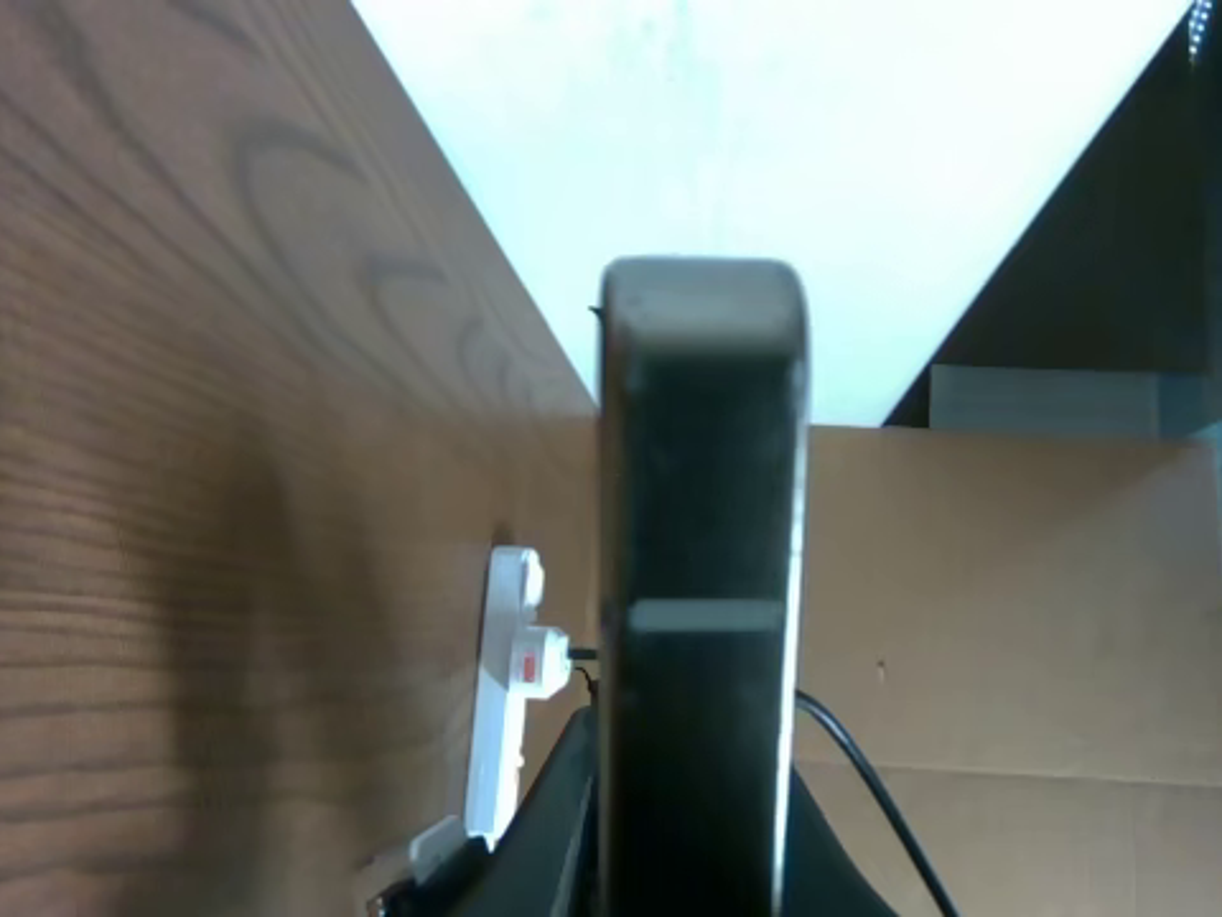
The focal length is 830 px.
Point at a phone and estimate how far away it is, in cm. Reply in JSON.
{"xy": [701, 510], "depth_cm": 5.9}
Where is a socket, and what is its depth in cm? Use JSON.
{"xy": [510, 676], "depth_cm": 58.1}
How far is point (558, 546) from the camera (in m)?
0.847
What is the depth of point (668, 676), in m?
0.061
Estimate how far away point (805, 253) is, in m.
0.587
